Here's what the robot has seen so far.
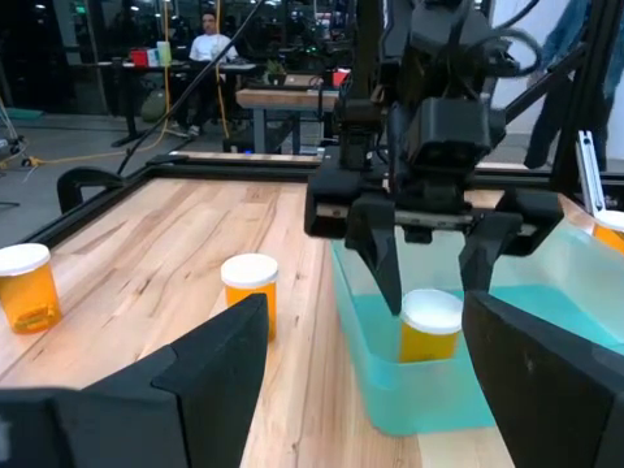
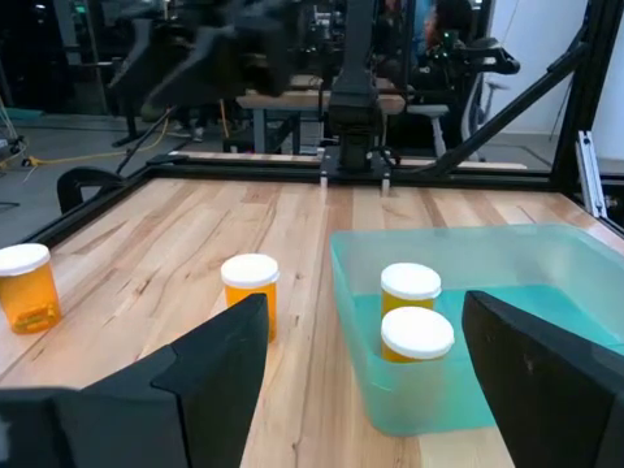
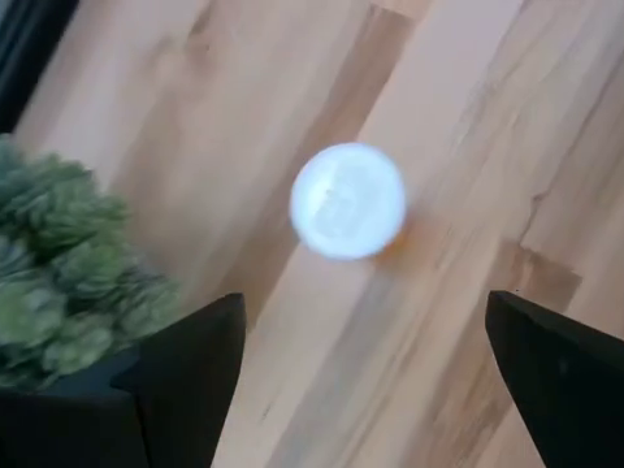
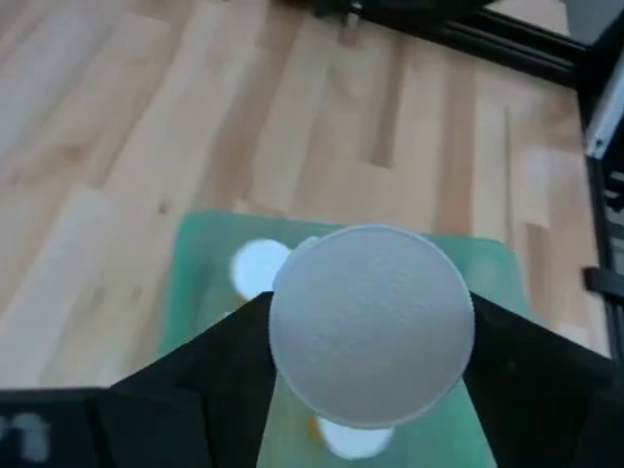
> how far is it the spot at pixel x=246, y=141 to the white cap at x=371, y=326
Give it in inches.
14
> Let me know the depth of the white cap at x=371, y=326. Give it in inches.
4
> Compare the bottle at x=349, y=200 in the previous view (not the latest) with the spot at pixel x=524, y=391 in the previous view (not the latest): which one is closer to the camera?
spot at pixel x=524, y=391 in the previous view (not the latest)
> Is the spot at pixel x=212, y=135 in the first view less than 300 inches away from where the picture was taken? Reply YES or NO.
YES
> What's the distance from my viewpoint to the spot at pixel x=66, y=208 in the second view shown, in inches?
27
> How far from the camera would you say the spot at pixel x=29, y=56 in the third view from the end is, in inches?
152
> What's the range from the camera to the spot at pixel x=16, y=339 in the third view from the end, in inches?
15
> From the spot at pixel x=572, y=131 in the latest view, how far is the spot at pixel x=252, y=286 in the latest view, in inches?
18
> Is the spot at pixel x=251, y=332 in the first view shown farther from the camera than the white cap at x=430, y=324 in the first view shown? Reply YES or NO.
NO
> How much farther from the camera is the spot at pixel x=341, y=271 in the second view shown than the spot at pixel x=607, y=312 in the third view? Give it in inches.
6
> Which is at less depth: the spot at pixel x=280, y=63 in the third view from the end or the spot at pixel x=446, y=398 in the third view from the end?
spot at pixel x=446, y=398 in the third view from the end
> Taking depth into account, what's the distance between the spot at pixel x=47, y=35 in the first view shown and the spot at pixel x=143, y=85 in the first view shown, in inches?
38
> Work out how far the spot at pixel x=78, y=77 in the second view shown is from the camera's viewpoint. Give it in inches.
157
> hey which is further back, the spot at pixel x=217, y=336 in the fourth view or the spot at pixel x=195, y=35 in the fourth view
spot at pixel x=195, y=35 in the fourth view
